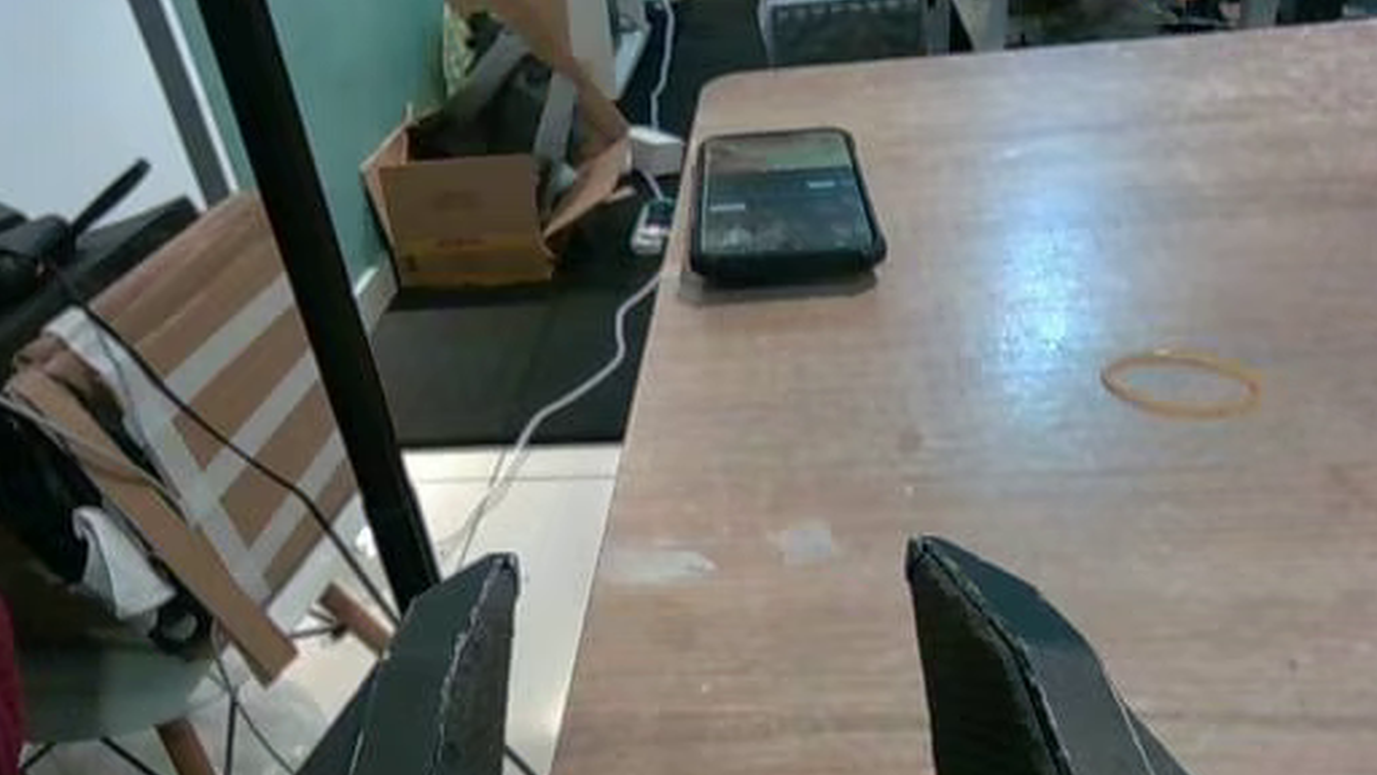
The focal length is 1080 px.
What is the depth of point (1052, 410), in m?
0.346
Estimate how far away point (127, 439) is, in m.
0.661
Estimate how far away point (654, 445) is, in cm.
35.9
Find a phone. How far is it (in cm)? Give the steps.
Pixel: (781, 213)
Edge pixels: (695, 205), (870, 205)
Span in the image = 870 − 695 = 175 px
Actual span ≈ 7.5 cm
Depth = focal length × actual span / span in the image = 1080 × 7.5 / 175 = 46.3 cm
